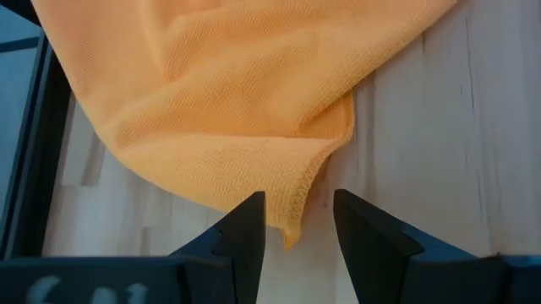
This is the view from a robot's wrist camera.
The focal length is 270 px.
gripper tip distance to the orange towel near (x=213, y=80)	10.1 cm
